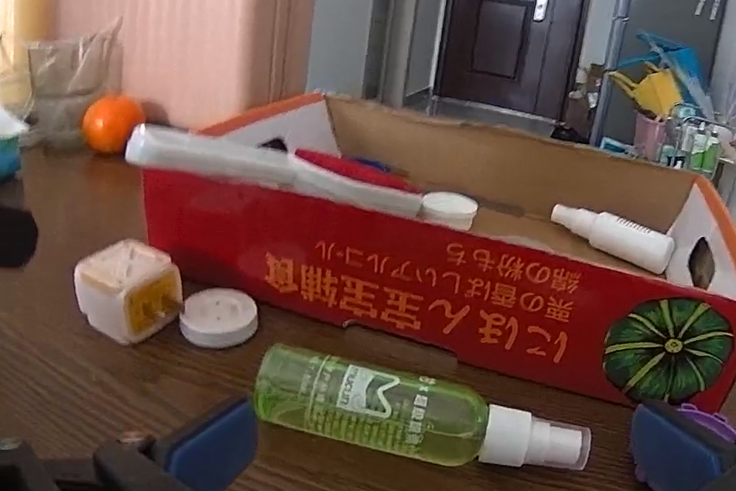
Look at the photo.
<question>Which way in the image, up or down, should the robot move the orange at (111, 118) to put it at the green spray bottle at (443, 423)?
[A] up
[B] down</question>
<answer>[B]</answer>
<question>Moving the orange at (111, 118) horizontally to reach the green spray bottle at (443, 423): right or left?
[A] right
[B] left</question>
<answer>[A]</answer>
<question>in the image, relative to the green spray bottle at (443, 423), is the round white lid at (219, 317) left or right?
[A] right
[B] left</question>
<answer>[B]</answer>
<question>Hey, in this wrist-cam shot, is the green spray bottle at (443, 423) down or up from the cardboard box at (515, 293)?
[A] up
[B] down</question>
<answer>[B]</answer>
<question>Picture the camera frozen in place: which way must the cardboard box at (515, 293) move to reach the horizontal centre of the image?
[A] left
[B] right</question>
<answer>[A]</answer>
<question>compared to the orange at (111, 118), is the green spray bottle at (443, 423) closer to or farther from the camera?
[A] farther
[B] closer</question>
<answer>[B]</answer>
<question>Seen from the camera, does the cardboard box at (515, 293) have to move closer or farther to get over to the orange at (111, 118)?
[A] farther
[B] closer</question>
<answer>[A]</answer>
